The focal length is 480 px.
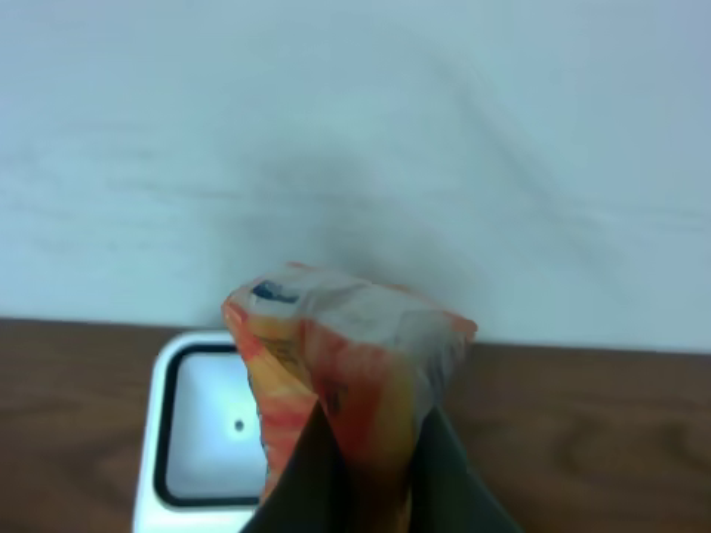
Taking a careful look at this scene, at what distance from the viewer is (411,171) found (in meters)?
0.24

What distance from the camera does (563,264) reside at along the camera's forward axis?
311 millimetres

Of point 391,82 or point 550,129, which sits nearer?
point 391,82

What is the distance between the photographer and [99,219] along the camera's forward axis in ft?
0.87

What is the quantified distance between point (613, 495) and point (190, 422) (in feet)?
0.96

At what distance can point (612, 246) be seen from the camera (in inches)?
11.80

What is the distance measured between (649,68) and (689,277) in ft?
0.62

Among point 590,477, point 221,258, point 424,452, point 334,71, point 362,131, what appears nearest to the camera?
point 424,452

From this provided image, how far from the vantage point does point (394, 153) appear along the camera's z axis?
0.23 meters

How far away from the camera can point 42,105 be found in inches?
8.26

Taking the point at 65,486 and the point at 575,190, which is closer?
the point at 575,190

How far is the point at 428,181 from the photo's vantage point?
0.25m

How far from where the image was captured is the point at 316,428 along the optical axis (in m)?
0.08

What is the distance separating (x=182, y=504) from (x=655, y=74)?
30.4cm

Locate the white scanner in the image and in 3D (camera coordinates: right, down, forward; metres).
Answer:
(194, 436), at (-0.085, 0.090, 0.258)

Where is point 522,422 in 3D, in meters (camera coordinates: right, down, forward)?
(0.128, 0.120, 0.365)

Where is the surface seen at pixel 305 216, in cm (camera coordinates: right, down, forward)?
(-2.7, -2.7, 26.6)

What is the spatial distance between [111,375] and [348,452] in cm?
33.2
